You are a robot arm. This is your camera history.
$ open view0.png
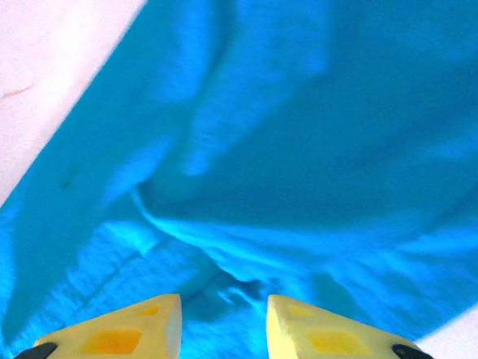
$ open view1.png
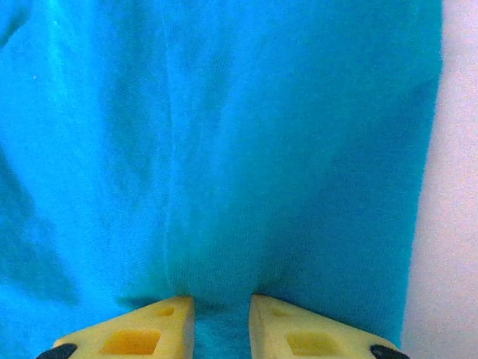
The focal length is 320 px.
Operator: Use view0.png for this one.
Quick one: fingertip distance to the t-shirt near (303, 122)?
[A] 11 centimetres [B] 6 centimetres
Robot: [A] 11 centimetres
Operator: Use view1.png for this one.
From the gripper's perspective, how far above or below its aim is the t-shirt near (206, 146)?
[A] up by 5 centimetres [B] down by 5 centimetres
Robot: [A] up by 5 centimetres
